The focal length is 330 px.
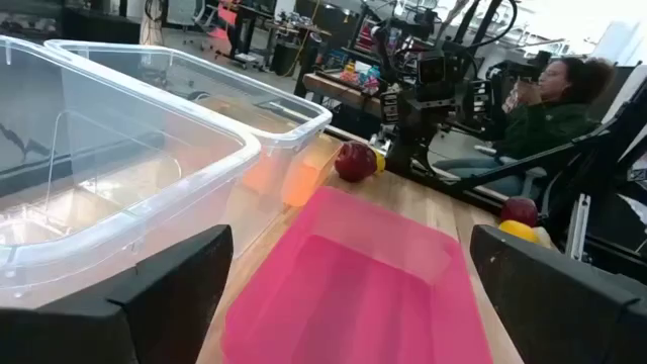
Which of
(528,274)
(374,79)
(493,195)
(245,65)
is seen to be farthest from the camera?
(245,65)

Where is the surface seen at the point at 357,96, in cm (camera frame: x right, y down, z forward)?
(16.4, -46.3, 171.6)

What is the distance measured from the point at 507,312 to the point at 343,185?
0.52m

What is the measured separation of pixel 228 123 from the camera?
261 mm

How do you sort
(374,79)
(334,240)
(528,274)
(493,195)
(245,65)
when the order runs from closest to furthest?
(528,274), (334,240), (493,195), (374,79), (245,65)

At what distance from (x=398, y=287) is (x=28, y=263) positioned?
1.149 feet

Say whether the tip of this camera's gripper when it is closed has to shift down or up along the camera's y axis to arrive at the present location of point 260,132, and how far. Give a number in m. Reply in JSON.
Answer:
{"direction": "up", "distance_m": 0.061}

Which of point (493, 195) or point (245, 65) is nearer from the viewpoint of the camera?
point (493, 195)

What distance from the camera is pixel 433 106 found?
56.3cm

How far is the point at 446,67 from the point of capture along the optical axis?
559 mm

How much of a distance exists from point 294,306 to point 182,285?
25.7cm

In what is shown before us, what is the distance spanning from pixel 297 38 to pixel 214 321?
4.17m

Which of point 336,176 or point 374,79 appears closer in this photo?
point 336,176

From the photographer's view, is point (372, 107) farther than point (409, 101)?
Yes

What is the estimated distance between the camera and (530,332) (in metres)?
0.08

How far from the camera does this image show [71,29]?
9.137ft

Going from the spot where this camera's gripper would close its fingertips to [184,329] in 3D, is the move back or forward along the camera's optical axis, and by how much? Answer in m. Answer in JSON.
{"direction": "back", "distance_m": 0.031}

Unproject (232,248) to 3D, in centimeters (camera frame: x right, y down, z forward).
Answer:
(-3.2, 2.1, 11.0)

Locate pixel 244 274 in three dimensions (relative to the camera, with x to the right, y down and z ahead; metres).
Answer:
(-0.082, 0.090, 0.329)

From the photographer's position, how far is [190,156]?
10.93 inches

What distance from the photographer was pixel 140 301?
0.06 m

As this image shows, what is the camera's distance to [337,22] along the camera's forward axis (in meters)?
3.38

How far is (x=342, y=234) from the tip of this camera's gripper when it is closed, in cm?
32.0

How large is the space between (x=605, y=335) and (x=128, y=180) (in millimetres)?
367

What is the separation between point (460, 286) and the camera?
13.47 inches

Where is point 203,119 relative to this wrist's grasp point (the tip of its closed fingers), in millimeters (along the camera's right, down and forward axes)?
(-106, -70, 147)

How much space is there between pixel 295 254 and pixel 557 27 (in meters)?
4.45
